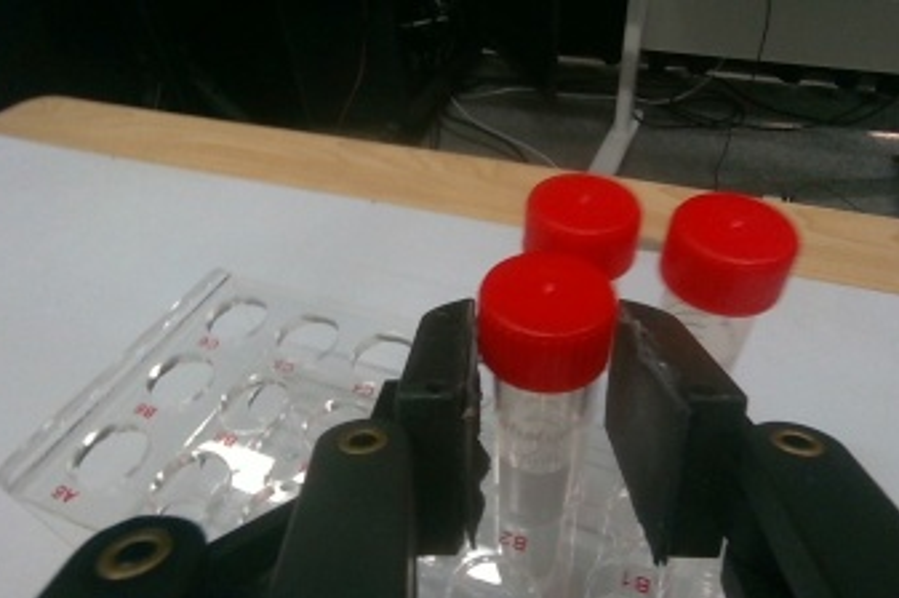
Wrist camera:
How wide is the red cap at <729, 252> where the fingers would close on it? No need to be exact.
~2 centimeters
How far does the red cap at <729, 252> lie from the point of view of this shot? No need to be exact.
~9 centimeters
